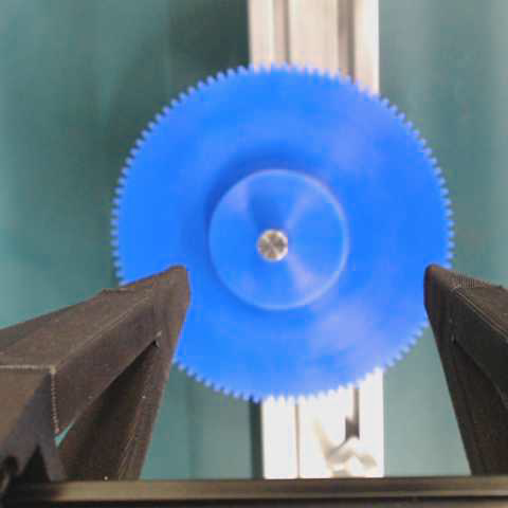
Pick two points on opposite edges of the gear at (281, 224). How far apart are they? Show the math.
Physical size ≈ 14.6 cm
Edge pixels: (189, 91), (379, 366)
Apparent size = √((379 − 189)² + (366 − 91)²) = 334 px
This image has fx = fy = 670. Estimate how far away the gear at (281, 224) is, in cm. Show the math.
Distance from the camera = focal length × physical size / apparent size = 670 × 14.6 / 334 = 29.3 cm
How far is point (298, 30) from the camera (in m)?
0.313
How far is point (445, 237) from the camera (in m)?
0.292
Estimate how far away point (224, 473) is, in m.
0.360
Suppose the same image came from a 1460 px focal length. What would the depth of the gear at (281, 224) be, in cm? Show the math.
Distance from the camera = focal length × physical size / apparent size = 1460 × 14.6 / 334 = 63.8 cm
